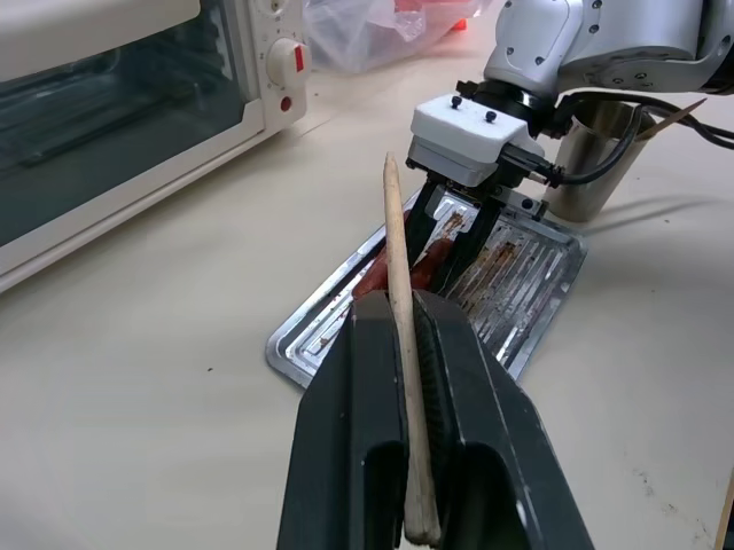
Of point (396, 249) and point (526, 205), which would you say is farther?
point (526, 205)

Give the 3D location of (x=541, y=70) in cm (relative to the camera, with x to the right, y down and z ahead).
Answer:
(10.1, -11.5, 24.9)

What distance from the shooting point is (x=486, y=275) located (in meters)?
0.321

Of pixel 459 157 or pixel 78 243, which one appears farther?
pixel 78 243

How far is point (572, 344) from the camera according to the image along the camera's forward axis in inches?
11.11

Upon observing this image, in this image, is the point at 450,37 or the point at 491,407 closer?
the point at 491,407

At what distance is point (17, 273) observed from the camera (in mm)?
280

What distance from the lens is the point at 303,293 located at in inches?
12.26

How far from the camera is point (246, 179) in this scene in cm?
39.3

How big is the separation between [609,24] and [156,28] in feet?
0.769

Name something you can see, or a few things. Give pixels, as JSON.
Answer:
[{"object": "silver cup", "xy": [596, 159]}]

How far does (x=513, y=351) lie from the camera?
0.274 m

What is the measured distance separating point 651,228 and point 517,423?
1.232 ft

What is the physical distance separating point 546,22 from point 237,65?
0.227 m

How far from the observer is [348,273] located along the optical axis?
1.064ft

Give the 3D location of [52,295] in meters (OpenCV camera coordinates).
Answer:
(-0.214, 0.014, 0.307)

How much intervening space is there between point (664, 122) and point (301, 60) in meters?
0.283

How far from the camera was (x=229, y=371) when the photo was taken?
10.61 inches
